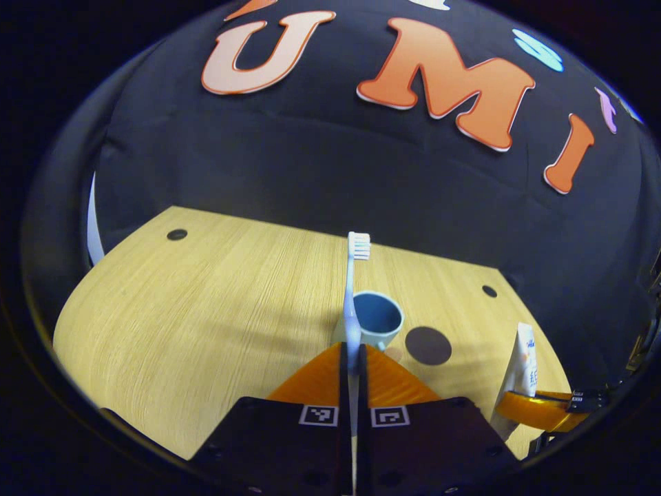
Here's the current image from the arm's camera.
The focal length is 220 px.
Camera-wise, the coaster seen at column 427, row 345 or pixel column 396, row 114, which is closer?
the coaster seen at column 427, row 345

